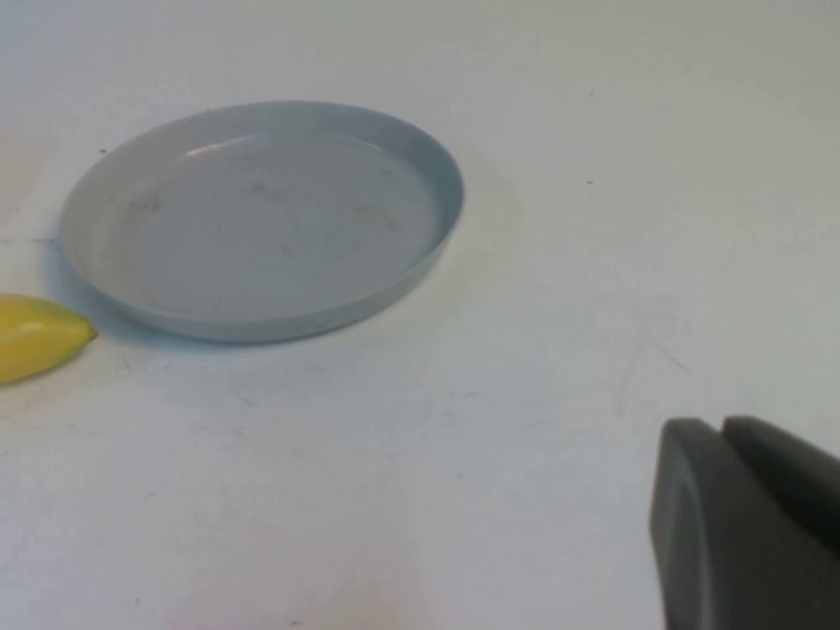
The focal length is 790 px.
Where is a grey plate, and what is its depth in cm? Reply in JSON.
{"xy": [264, 217], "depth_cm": 38.4}
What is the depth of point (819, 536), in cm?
8.4
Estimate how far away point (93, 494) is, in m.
0.267
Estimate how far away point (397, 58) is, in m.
0.518
